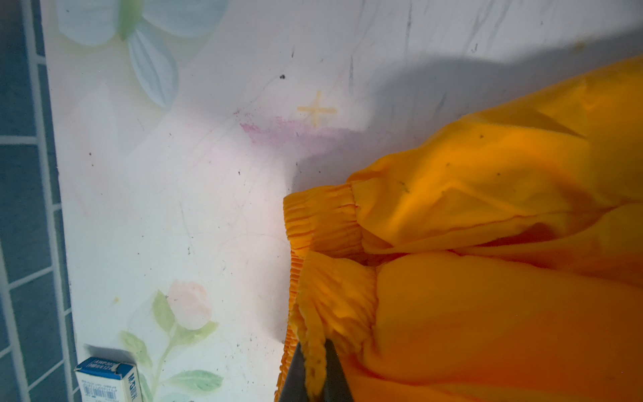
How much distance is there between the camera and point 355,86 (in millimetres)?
133

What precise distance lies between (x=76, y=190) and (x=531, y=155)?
0.299 meters

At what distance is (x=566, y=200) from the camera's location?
0.382 ft

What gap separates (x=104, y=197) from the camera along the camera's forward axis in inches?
6.79

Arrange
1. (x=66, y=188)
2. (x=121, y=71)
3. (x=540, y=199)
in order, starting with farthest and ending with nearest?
(x=66, y=188) > (x=121, y=71) > (x=540, y=199)

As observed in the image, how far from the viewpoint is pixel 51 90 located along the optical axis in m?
0.154

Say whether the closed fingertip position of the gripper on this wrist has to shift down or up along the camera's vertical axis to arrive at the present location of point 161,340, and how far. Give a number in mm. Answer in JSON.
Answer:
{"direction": "down", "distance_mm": 53}

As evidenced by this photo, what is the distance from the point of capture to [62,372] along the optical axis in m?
0.246

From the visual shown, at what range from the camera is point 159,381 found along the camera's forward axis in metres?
0.222

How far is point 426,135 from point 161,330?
257 mm

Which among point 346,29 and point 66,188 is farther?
point 66,188

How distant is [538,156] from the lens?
114mm

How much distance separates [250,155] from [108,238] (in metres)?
0.138

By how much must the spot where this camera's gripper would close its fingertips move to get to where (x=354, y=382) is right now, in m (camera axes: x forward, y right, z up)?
(0.003, 0.019, -0.015)

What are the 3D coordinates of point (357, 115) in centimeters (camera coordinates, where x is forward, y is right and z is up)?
(13.7, 2.7, 5.8)

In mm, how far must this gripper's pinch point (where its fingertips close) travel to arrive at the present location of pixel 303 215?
66

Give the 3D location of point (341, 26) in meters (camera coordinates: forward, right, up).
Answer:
(0.126, 0.016, 0.100)

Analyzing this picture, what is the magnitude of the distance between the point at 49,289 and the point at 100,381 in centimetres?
9.2

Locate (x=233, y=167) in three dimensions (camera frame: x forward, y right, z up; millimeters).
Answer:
(155, -55, 32)

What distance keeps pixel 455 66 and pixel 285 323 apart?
0.198 m

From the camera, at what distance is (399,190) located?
125 millimetres

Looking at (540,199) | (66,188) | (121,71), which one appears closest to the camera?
(540,199)

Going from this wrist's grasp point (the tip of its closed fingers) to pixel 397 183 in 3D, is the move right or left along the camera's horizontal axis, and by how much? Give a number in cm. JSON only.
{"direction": "right", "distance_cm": 4.8}

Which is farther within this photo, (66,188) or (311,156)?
(66,188)

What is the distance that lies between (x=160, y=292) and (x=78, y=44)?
17.1 centimetres

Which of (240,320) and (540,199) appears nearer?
(540,199)

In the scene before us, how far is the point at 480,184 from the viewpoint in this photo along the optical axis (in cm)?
12.0
